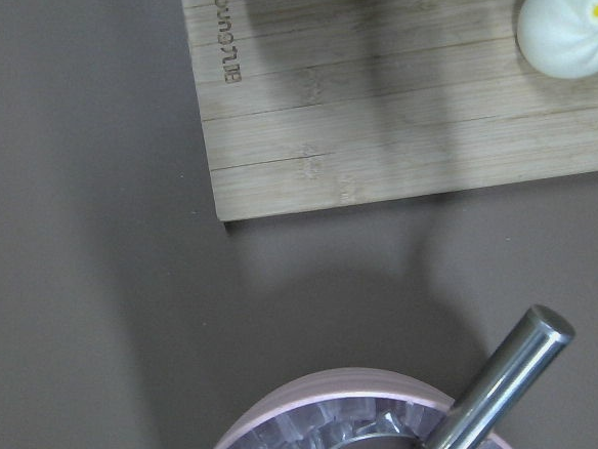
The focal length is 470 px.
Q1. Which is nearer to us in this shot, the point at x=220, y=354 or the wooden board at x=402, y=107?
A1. the wooden board at x=402, y=107

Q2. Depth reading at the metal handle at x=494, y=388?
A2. around 20.1 cm

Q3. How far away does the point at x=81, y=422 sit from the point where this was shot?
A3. around 34.5 cm

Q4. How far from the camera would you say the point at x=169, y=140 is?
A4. around 31.4 cm

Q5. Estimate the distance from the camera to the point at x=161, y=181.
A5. around 31.8 cm

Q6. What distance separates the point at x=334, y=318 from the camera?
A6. around 32.5 cm

